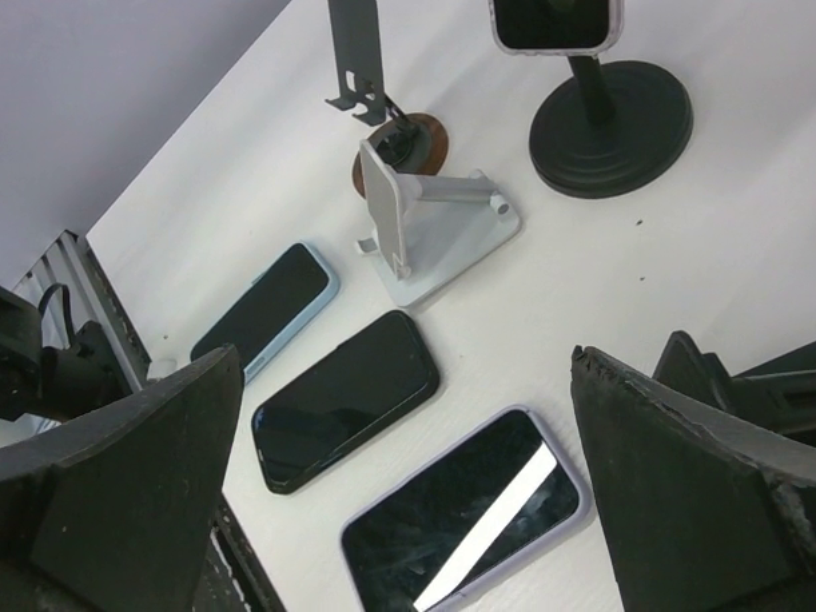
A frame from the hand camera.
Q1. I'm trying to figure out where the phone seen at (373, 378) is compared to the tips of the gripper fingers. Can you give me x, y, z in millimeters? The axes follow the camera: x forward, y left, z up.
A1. 260, 25, -44

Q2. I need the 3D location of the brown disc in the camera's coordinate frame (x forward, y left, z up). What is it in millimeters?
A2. 491, -25, 132

